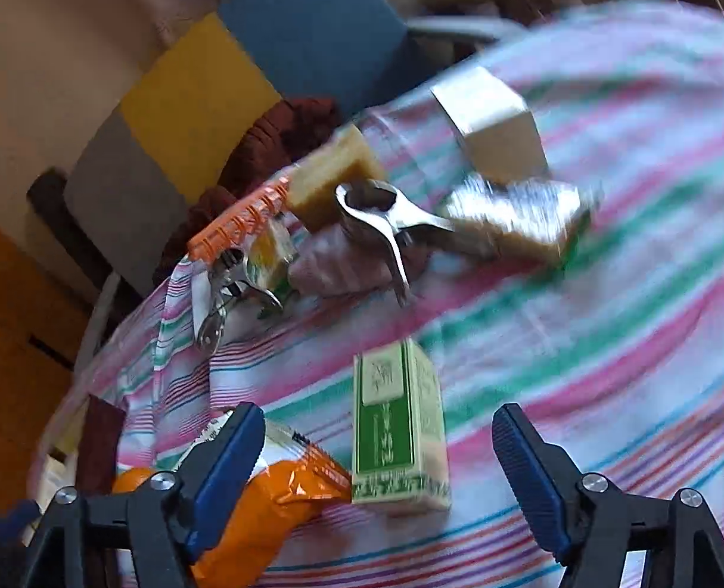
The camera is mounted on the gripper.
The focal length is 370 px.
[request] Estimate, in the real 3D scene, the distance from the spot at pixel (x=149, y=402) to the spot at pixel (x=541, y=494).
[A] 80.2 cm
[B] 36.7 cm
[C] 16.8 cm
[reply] [B] 36.7 cm
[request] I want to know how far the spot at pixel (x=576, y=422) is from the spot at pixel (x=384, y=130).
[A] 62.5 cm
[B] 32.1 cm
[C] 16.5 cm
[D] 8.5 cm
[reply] [B] 32.1 cm
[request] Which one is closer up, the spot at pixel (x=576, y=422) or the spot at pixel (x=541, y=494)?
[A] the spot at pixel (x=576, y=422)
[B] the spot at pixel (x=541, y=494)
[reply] [B] the spot at pixel (x=541, y=494)
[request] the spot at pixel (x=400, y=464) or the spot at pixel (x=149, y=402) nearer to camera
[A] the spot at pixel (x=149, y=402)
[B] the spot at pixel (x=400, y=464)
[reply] [B] the spot at pixel (x=400, y=464)
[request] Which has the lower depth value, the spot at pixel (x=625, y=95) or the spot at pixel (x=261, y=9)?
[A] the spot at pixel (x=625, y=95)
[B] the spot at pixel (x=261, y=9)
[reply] [A] the spot at pixel (x=625, y=95)
